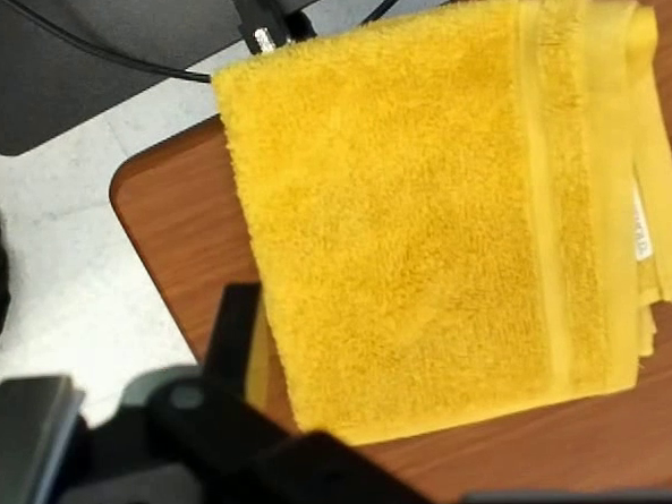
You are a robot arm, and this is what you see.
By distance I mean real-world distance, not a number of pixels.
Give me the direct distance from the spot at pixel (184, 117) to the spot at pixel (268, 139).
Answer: 77.4 centimeters.
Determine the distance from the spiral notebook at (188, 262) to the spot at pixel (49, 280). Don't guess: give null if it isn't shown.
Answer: null
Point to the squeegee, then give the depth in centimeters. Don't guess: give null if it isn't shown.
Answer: null
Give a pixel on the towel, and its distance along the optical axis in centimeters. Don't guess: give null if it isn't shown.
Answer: (417, 225), 33.1 centimeters
